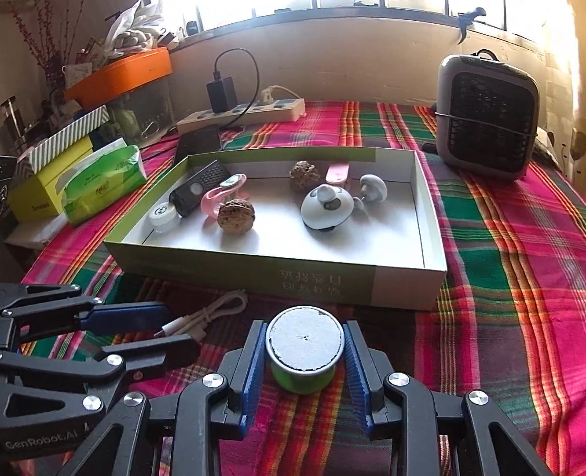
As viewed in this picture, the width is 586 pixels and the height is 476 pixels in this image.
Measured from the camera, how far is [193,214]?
25.1 centimetres

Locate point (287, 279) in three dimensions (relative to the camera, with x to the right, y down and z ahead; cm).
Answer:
(-0.3, 2.3, 15.0)

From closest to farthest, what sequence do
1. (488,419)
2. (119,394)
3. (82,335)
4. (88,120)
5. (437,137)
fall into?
(488,419)
(119,394)
(82,335)
(437,137)
(88,120)

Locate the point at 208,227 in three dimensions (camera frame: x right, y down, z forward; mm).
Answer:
(-74, -10, 229)

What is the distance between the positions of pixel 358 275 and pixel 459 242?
4.13 inches

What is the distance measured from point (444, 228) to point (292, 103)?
36.5 cm

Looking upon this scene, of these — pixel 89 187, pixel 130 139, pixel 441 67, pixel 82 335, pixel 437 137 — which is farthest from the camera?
pixel 130 139

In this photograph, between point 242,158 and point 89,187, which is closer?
point 242,158

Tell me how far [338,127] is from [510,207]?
269mm

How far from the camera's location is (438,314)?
0.14 metres

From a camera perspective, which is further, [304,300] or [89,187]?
[89,187]

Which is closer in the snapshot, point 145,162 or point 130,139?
point 145,162

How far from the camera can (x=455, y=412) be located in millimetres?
58

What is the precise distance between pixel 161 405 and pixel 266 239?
0.15 m

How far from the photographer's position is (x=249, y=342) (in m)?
0.10

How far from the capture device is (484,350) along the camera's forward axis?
114 mm

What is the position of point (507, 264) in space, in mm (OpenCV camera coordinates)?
(159, 16, 154)

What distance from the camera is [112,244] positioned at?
178mm

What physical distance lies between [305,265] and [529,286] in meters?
0.16

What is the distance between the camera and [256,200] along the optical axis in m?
0.25

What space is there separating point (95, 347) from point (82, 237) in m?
0.19

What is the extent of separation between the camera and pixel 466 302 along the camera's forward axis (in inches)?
5.44

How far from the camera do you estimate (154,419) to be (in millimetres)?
59
